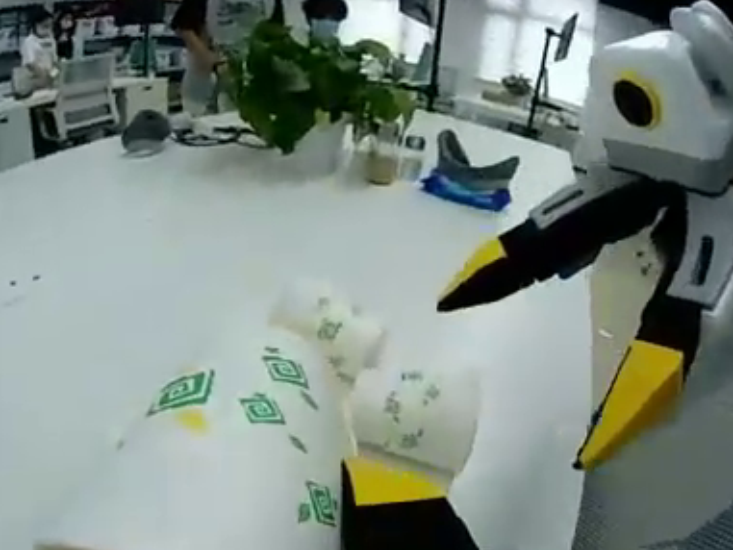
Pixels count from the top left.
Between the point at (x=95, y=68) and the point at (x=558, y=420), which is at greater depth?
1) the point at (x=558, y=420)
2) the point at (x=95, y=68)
2
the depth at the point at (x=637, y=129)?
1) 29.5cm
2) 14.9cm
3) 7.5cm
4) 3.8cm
2
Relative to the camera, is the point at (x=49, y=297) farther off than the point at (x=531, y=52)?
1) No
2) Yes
1
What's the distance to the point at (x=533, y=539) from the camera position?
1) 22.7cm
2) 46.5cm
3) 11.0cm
1
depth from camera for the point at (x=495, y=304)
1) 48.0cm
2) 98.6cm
1
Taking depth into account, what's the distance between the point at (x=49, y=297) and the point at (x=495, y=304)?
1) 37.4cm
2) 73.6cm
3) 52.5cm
3
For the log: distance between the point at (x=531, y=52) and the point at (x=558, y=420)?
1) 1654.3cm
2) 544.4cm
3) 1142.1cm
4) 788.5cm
2
